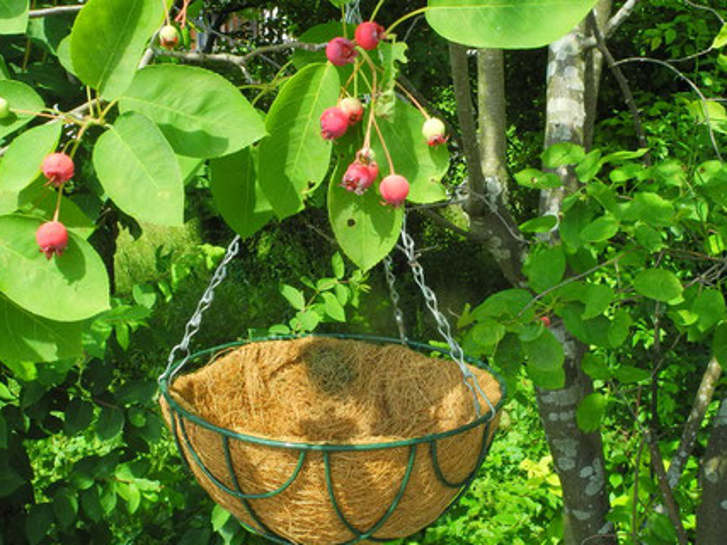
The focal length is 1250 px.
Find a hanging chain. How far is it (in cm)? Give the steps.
Location: (440, 319)
Opposite edges: (402, 218), (479, 414)
Span in pixels = √((479 − 402)² + (414 − 218)²) = 211 px
True span ≈ 19.6 cm
Depth = focal length × true span ÷ span in pixels = 1250 × 19.6 ÷ 211 = 116.1 cm
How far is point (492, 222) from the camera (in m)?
1.320
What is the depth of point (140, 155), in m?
0.749
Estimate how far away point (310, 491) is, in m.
1.026
